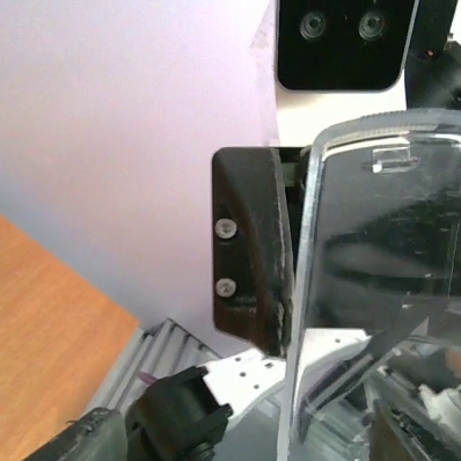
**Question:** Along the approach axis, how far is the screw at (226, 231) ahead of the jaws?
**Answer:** 7.4 centimeters along the approach axis.

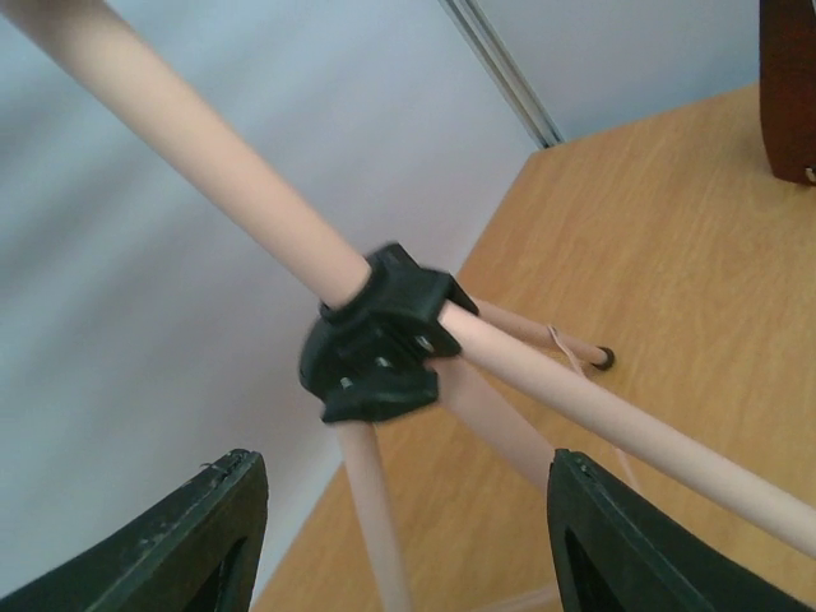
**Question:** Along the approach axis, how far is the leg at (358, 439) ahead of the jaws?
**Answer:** 5.9 centimeters along the approach axis.

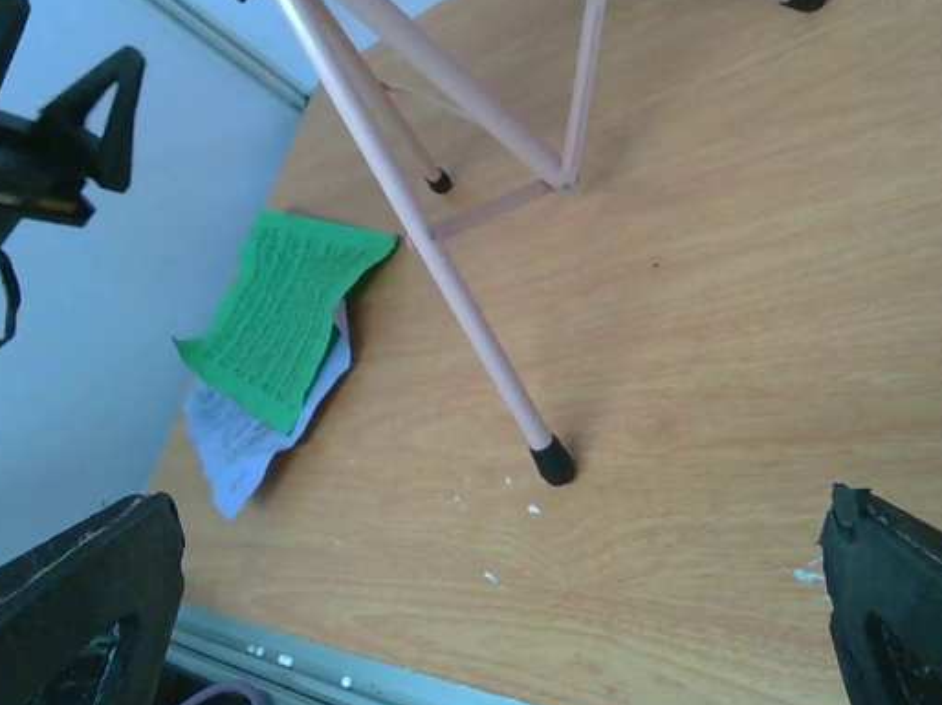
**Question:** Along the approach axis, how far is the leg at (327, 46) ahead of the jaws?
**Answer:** 28.3 centimeters along the approach axis.

